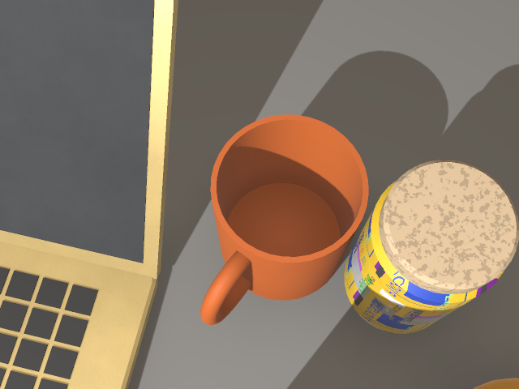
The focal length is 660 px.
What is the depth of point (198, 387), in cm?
40.1
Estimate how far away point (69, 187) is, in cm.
38.0
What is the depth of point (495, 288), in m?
0.422
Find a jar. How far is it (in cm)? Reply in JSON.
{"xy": [431, 246], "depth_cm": 29.9}
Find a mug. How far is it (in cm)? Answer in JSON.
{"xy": [283, 210], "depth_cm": 43.5}
